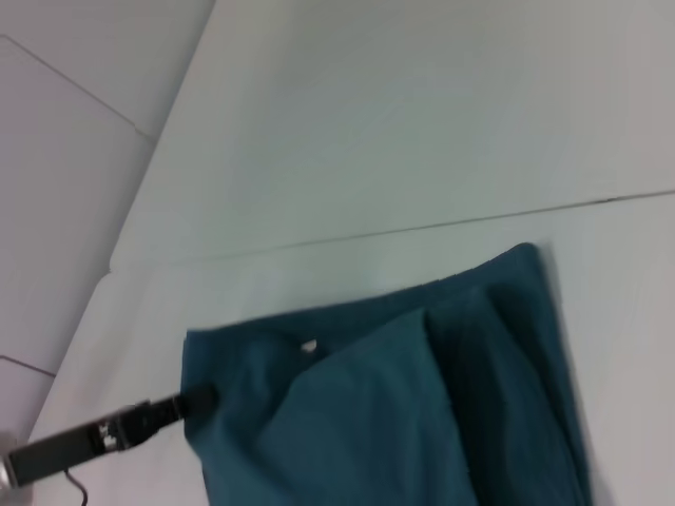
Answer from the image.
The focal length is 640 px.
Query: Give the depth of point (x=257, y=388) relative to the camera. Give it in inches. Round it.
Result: 20 inches
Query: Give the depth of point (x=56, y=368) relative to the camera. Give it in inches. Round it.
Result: 34 inches
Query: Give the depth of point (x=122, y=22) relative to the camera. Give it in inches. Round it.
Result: 39 inches
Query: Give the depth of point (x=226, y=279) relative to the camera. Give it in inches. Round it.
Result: 27 inches
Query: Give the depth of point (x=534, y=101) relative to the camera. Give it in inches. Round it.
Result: 20 inches
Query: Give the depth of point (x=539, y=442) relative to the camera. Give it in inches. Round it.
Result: 15 inches
